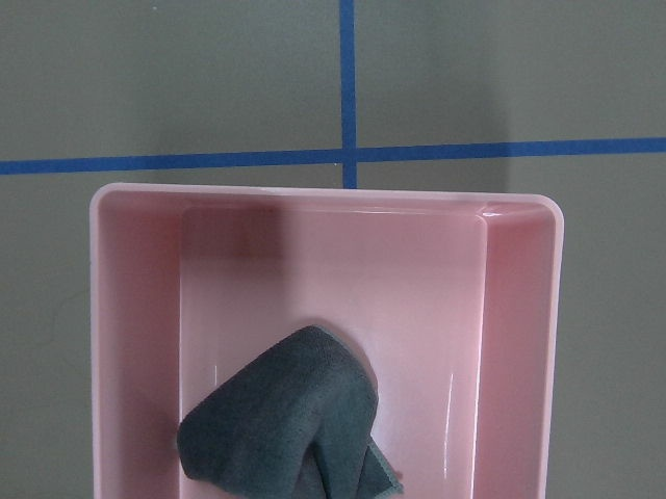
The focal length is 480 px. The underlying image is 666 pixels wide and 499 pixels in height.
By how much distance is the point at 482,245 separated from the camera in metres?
0.344

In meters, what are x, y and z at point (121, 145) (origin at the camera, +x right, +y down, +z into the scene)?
(-0.158, -0.076, 0.357)

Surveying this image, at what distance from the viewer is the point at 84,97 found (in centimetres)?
35.5

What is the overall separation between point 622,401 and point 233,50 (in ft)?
1.250

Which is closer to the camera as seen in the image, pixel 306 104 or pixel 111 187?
pixel 111 187

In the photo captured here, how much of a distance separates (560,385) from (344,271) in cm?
17.8

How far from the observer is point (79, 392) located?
37.6cm

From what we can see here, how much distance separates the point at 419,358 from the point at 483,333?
4.9 centimetres

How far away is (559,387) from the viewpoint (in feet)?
1.156

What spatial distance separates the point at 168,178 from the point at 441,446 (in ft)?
0.937

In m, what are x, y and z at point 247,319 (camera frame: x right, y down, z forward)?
(-0.065, 0.054, 0.360)

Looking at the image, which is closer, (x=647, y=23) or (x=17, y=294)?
(x=647, y=23)

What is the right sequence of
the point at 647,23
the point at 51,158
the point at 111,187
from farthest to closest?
1. the point at 51,158
2. the point at 647,23
3. the point at 111,187

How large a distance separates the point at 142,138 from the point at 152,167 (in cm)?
2.2

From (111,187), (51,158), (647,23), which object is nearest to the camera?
(111,187)

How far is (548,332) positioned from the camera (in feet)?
0.817

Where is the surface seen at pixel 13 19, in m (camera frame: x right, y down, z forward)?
(-0.238, -0.169, 0.353)

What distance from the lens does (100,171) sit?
14.15 inches

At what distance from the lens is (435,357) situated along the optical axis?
1.159 feet

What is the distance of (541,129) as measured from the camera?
0.338 metres

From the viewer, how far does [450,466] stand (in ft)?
1.183

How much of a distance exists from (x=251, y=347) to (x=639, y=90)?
1.086 ft
